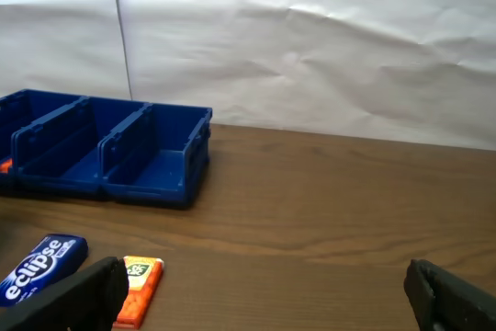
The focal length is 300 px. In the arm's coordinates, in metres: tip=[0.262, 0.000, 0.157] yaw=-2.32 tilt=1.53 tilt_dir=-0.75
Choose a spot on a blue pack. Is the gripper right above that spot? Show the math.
Blue pack: at (55, 258)
Going straight down, the gripper lands: below the picture
Offset right in the picture ≈ -0.179 m
Offset up in the picture ≈ 0.112 m
Picture right, in the arm's axes = (cos(yaw), sin(yaw)) = (cos(-2.32), sin(-2.32)) = (-0.681, -0.732)
Picture up, in the arm's axes = (-sin(yaw), cos(yaw)) = (0.732, -0.681)
Move = offset right × picture right + offset up × picture up = -0.179 × (-0.681, -0.732) + 0.112 × (0.732, -0.681) = (0.204, 0.055) m
Target = tip + move = (0.262, 0.000) + (0.204, 0.055) = (0.466, 0.055) m
Distance to move = √(0.204² + 0.055²) = 0.211 m
Lined up (within 0.02 m)? 0.211 ≥ 0.02, so no
